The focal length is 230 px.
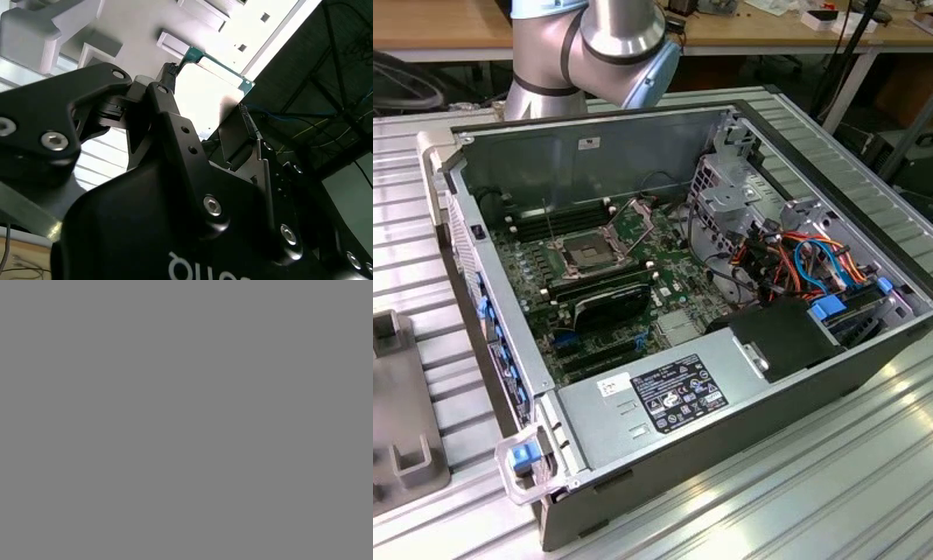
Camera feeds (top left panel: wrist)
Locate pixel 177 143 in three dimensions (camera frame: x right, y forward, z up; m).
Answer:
(-0.003, 0.082, -0.001)

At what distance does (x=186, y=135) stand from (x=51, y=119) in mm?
46

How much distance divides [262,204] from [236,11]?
23.0cm

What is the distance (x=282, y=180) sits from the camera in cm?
10.1

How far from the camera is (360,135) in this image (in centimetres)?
95.0

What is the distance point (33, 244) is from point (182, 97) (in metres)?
1.094

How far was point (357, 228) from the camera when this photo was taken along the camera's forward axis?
1039 mm

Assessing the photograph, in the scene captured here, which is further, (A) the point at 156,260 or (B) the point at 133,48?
(B) the point at 133,48

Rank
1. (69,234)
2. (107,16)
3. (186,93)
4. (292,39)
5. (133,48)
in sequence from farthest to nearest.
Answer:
(292,39) → (133,48) → (107,16) → (186,93) → (69,234)

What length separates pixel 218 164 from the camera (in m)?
1.624

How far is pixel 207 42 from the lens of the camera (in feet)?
0.879

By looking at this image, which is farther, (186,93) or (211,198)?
(186,93)

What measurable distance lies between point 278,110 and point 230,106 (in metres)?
1.273

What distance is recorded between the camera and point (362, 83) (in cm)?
120.7

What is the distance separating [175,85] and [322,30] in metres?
1.186

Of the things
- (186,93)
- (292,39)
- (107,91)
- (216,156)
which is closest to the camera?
(107,91)

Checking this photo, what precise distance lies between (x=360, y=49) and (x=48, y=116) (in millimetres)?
1414

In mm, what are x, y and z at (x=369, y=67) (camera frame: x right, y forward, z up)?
(927, 1150, 362)

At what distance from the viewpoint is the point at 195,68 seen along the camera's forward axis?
5.30 inches

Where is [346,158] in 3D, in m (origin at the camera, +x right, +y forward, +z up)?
(0.780, 1.106, -0.095)

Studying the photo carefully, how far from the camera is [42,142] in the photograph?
2.40 inches

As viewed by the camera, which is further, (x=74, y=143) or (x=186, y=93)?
(x=186, y=93)

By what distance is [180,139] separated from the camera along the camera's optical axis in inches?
3.33
